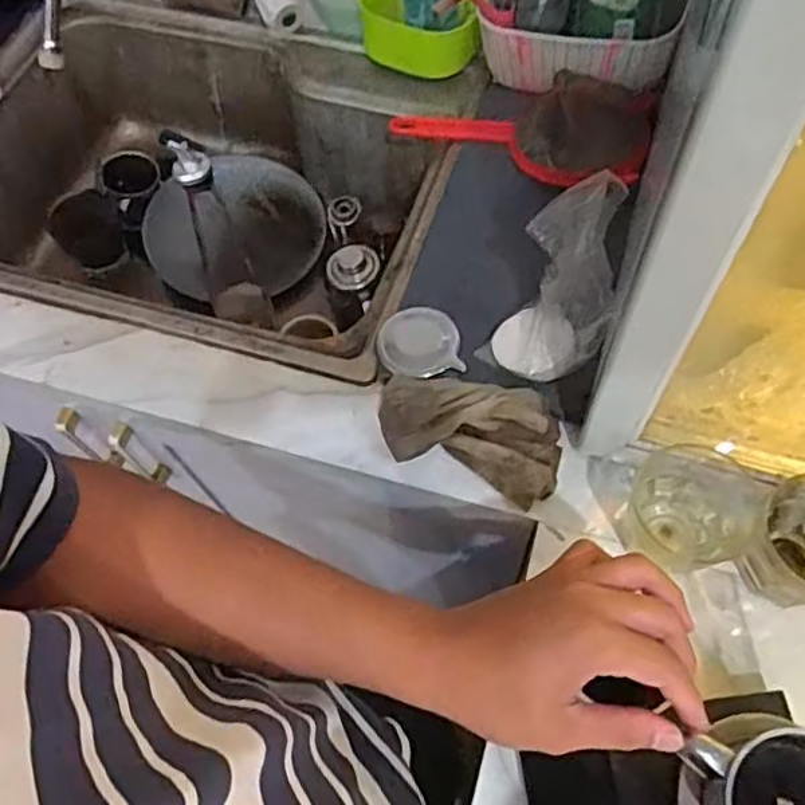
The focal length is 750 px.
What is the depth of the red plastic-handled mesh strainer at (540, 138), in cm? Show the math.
Endpoints: (392, 118), (637, 178)
Physical span ≈ 25.2 cm
Apparent span = sqrt((637 - 392)^2 + (178 - 118)^2) = 252 px
Distance = focal length * physical span / apparent span = 750 * 25.2 / 252 = 75.0 cm
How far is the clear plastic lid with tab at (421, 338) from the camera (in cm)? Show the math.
Endpoints: (376, 341), (461, 341)
Physical span ≈ 7.6 cm
Apparent span = 461 - 376 = 85 px
Distance = focal length * physical span / apparent span = 750 * 7.6 / 85 = 67.1 cm
